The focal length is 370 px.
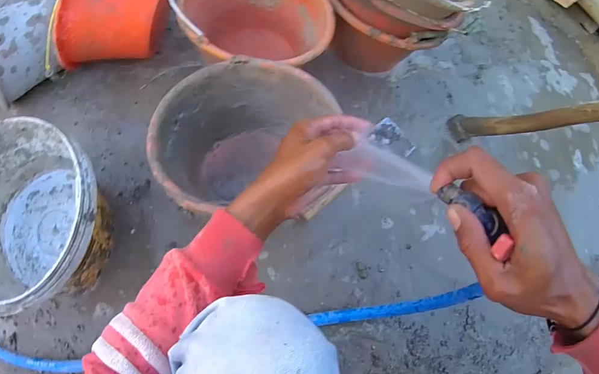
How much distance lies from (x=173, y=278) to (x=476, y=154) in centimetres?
26.6

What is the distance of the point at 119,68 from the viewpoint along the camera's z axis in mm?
779

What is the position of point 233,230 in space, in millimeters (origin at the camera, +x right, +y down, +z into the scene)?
(-58, 39, 324)

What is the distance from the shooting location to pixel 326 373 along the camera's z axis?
209 millimetres

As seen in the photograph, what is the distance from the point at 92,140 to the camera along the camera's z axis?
695 millimetres

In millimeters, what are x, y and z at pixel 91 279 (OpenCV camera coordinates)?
(-373, 159, 576)

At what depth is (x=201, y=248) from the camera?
1.047 feet

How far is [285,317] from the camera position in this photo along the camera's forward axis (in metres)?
0.231

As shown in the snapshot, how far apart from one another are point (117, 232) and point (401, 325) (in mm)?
572

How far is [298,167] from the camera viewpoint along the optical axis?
353 millimetres

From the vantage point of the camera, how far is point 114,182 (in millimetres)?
678

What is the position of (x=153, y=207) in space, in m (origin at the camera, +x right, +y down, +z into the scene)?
(-0.279, 0.035, 0.672)

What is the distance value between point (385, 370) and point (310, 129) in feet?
1.552

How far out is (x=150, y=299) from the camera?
29.9cm

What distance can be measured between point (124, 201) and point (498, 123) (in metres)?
0.749

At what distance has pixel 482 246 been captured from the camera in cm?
21.4
